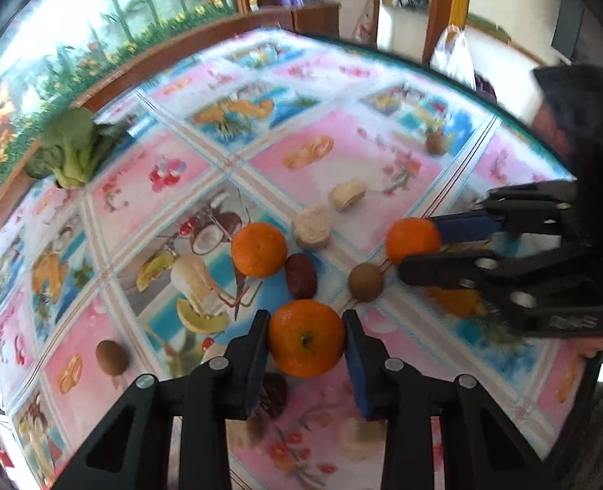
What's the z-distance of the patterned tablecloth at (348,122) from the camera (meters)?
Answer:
Approximately 0.223 meters.
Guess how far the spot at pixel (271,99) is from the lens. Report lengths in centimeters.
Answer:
It's roughly 25.6 centimeters from the lens.
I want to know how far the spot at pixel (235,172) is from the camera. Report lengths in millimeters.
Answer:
It's about 196 millimeters away.
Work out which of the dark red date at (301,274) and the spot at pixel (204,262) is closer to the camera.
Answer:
The dark red date at (301,274), by the look of it.
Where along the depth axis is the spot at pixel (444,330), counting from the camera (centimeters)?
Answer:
Approximately 12.7 centimeters.
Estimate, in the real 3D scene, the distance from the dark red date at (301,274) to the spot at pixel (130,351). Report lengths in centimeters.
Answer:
My estimate is 13.1 centimeters.
